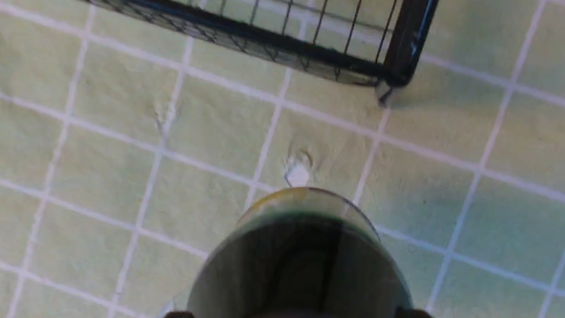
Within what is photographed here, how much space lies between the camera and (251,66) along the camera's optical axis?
31.3cm

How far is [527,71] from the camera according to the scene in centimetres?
30.5

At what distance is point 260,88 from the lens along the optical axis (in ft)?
1.028

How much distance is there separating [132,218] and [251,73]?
0.093 metres

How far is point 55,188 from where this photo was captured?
313 millimetres

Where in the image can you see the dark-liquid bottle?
(299, 260)

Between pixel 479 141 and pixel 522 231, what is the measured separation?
4.7 centimetres

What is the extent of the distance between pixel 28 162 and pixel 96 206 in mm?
38

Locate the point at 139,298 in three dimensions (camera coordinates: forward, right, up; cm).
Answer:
(31.7, -7.2, -7.0)

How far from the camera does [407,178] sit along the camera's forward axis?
310 millimetres

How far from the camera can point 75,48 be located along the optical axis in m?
0.307

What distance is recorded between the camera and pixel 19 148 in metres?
0.310

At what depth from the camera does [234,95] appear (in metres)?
0.314

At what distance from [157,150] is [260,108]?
5.5 centimetres

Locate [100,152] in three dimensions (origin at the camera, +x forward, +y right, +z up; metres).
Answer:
(0.313, -0.089, 0.003)
